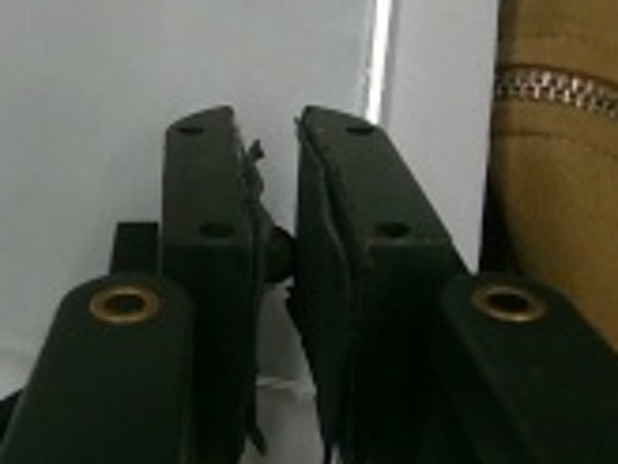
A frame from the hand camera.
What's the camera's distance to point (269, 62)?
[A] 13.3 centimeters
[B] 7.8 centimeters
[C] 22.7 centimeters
[A] 13.3 centimeters

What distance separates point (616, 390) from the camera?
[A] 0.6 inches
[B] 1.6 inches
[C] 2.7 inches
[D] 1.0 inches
[C] 2.7 inches

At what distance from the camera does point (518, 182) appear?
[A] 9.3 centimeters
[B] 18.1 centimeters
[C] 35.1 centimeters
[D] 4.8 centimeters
[B] 18.1 centimeters

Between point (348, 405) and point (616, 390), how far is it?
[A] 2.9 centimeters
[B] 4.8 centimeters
[A] 2.9 centimeters

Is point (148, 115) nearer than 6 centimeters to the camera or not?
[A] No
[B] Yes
[A] No

